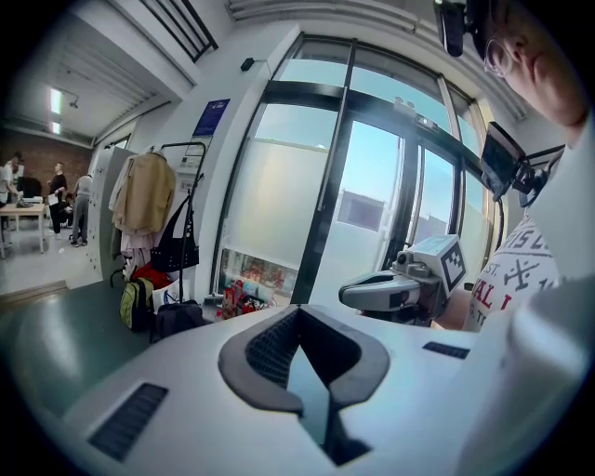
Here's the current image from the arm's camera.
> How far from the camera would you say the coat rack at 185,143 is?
Approximately 881 mm
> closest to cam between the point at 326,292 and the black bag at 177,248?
The black bag at 177,248
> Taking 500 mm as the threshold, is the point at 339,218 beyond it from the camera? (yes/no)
Yes
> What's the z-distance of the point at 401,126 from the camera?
Approximately 1167 mm
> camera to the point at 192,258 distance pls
Approximately 1037 mm
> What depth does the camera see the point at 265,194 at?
Approximately 1413 mm
